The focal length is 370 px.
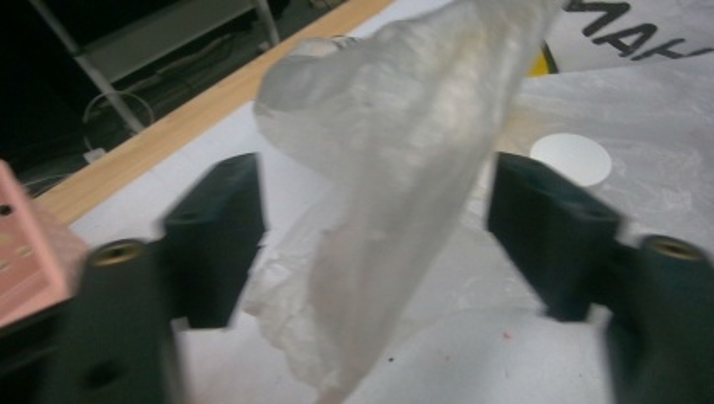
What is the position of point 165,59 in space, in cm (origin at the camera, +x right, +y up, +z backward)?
(-92.6, 69.1, -175.4)

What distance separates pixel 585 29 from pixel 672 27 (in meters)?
0.072

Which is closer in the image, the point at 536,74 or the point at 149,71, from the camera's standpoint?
the point at 536,74

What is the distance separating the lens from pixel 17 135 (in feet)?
4.379

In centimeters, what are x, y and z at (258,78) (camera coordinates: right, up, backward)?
(-11.7, 14.7, -42.9)

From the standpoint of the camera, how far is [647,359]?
0.176 feet

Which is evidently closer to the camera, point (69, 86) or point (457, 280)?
point (457, 280)

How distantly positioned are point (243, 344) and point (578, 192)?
19.7 centimetres

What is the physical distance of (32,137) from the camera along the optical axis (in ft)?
4.452

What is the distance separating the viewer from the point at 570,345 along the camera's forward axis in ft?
0.615

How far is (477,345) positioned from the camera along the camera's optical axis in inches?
7.66

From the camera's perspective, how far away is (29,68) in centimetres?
121.4

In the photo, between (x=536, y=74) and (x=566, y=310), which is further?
(x=536, y=74)

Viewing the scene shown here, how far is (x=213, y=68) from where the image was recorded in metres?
1.767

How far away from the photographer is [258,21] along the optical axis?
1.714m

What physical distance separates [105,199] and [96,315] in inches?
12.24

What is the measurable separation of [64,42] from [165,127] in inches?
46.49

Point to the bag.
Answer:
[396,127]
